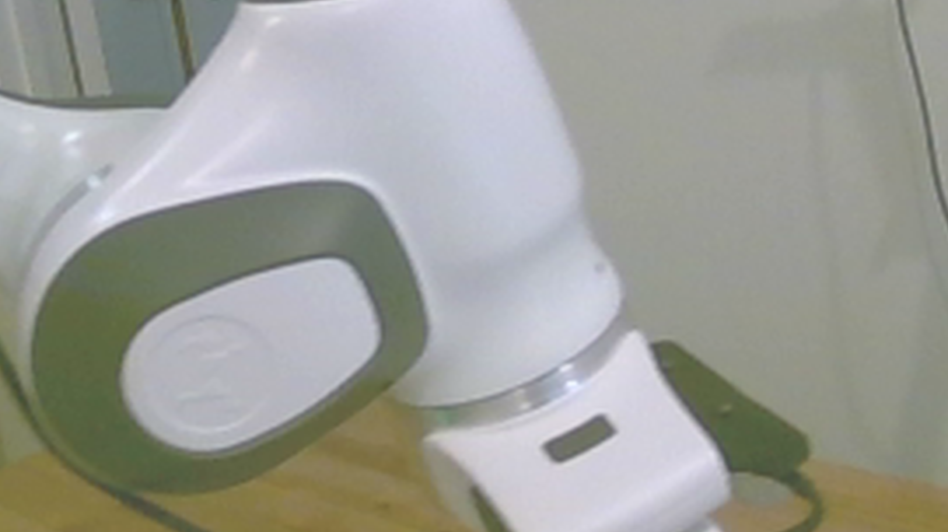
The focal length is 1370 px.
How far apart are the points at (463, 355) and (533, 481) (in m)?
0.043
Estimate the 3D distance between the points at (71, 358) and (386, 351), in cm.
8.5
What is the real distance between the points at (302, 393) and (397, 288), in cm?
3.9
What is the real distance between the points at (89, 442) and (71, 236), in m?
0.057
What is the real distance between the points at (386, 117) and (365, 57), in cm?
1.8
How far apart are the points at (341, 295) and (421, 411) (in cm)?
6.8
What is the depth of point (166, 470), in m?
0.378
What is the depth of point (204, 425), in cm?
37.3
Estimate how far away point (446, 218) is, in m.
0.395
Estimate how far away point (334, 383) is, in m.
0.379
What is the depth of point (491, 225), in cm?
39.9
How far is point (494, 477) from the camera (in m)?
0.408
